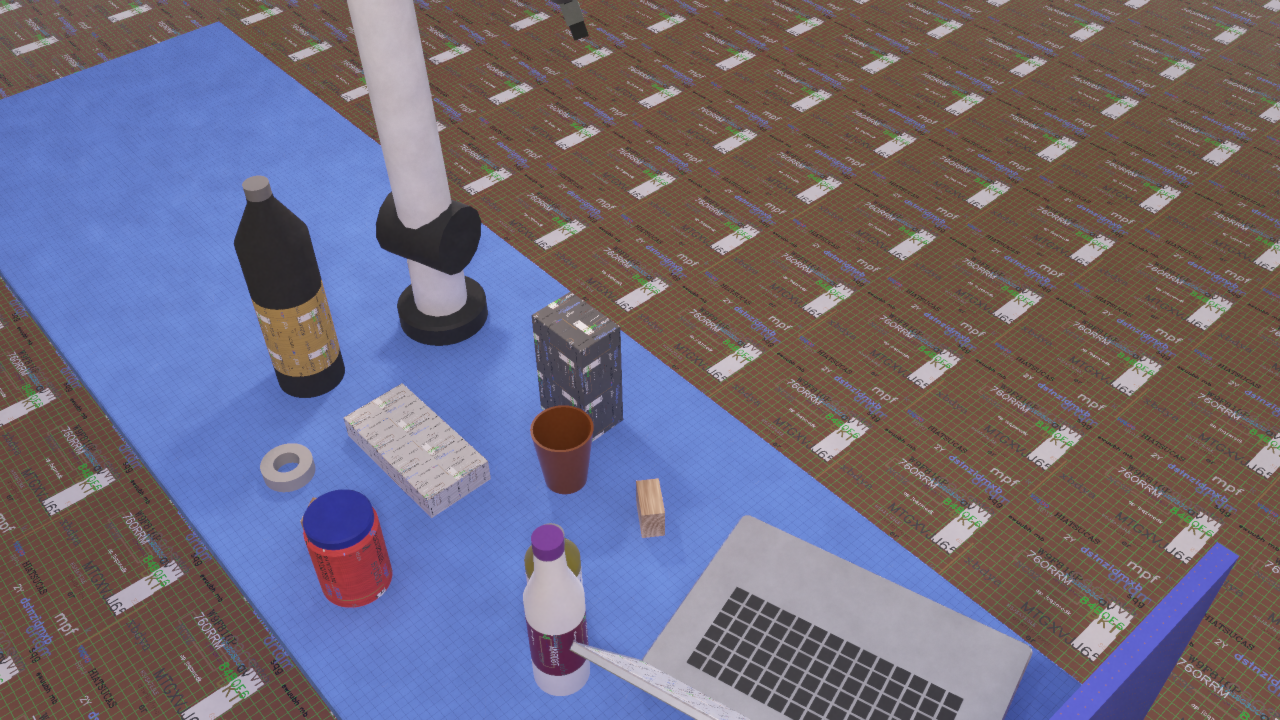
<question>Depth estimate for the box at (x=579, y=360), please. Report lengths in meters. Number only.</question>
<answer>1.35</answer>
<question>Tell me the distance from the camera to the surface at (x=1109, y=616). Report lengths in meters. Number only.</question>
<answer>2.14</answer>
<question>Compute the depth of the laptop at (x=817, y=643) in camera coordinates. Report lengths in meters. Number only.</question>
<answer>1.23</answer>
